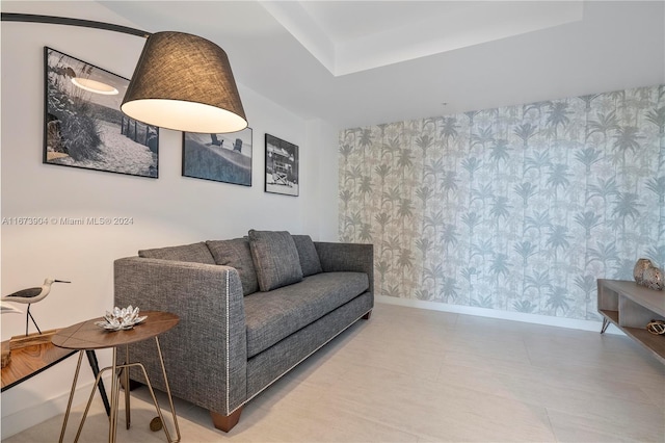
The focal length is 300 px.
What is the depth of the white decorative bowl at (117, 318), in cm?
122.3
